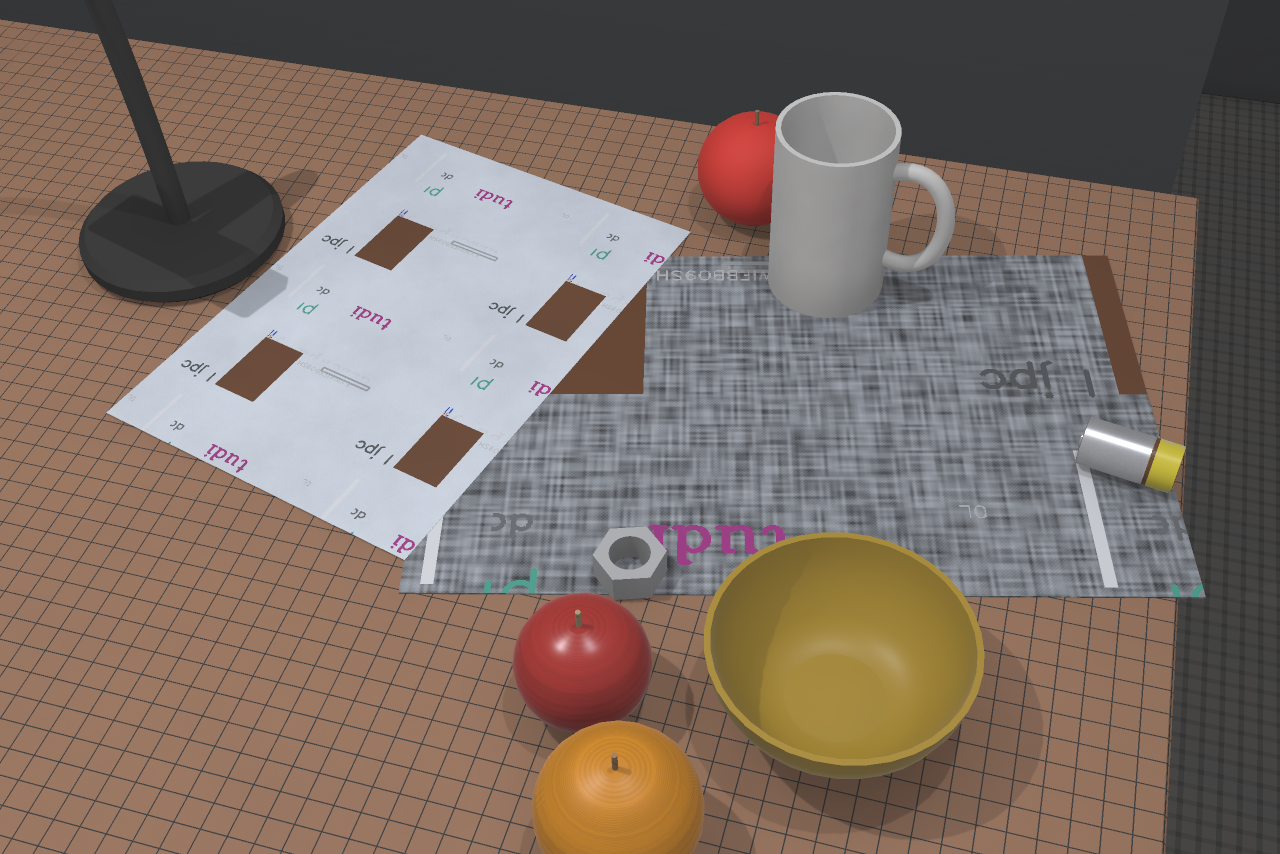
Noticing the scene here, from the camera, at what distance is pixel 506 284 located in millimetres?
893

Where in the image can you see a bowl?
(843, 654)

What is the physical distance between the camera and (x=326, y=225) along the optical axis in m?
0.936

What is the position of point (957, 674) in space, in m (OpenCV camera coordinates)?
(0.144, 0.112, 0.666)

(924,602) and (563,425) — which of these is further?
(563,425)

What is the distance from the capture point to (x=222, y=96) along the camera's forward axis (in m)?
1.037

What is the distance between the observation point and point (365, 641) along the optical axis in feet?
2.364

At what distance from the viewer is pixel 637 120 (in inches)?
39.58

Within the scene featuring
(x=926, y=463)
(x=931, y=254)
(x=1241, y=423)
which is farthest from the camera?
(x=1241, y=423)

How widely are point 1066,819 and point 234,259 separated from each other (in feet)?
1.860

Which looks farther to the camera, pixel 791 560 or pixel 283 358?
pixel 283 358

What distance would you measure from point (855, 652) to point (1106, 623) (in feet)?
0.411

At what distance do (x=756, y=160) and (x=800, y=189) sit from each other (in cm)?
7.9

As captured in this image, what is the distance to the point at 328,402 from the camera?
83.0cm

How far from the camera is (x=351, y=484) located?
78.8 cm

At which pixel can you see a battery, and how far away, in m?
(1130,454), 0.759 m

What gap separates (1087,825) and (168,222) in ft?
2.085

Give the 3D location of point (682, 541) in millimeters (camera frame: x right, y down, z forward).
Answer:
(22, 59, 756)

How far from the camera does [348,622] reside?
72.9 cm
